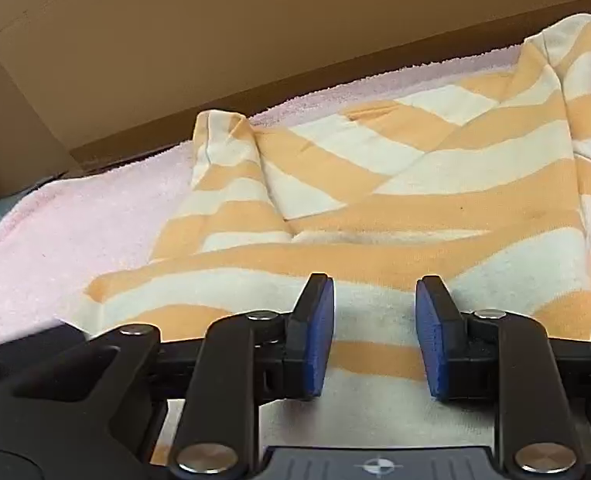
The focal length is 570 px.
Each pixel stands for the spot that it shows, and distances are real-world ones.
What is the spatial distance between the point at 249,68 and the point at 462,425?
341 mm

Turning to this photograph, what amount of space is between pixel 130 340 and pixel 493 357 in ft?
0.200

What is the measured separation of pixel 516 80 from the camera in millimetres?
252

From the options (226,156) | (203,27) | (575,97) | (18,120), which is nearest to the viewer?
(575,97)

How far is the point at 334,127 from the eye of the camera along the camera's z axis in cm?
32.5

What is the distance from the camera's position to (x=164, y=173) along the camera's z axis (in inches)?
16.48

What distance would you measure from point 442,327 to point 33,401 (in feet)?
0.232

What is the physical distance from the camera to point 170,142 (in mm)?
490

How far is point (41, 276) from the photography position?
387mm

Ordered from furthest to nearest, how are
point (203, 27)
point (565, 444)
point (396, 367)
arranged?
point (203, 27) → point (396, 367) → point (565, 444)

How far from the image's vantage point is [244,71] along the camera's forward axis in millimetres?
415

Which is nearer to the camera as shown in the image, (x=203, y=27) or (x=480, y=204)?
(x=480, y=204)

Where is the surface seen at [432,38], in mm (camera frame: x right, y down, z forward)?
(87, -129, 350)

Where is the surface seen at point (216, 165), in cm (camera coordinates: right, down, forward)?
(-4.8, -4.4, 34.4)

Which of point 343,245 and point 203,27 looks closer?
point 343,245

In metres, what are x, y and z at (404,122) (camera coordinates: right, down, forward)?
(0.056, -0.061, 0.295)

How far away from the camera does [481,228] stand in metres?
0.187

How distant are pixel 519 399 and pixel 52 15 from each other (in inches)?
18.69

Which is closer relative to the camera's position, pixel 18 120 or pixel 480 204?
pixel 480 204

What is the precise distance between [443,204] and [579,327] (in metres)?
0.090

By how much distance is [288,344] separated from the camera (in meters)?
0.105

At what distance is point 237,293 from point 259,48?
26.4 centimetres

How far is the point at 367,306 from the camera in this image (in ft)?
0.512
